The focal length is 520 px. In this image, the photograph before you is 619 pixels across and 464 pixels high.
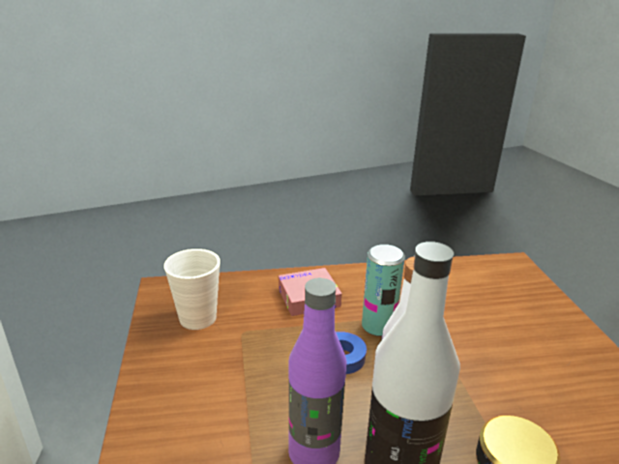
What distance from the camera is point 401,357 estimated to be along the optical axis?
44.5cm

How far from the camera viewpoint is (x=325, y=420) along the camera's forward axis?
0.542 meters

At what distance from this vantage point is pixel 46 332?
208.1 centimetres

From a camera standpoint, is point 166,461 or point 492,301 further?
point 492,301

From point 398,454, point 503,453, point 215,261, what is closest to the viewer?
point 398,454

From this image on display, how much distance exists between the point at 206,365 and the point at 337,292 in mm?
237

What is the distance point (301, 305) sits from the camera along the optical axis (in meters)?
0.822

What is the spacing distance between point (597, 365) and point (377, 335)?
313 millimetres

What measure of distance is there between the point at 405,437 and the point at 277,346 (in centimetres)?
32.1

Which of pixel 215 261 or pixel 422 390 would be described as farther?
pixel 215 261

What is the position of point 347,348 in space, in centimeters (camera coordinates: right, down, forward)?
(5.5, 16.9, 75.2)

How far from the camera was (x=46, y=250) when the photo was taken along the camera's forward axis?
262.6 cm

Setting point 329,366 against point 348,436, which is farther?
point 348,436

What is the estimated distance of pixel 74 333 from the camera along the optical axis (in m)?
2.074

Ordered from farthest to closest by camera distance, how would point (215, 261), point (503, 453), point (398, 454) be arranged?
point (215, 261)
point (503, 453)
point (398, 454)

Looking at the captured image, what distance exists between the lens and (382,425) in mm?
481

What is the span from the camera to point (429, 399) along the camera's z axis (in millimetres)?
447

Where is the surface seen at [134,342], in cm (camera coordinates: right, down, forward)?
(-25.7, 16.3, 76.5)

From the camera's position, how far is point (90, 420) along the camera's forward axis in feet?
5.574

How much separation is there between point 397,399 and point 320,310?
0.104 m

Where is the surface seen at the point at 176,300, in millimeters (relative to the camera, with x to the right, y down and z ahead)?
(-197, 101, 770)

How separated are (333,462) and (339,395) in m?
0.100

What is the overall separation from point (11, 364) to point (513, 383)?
1.311 meters
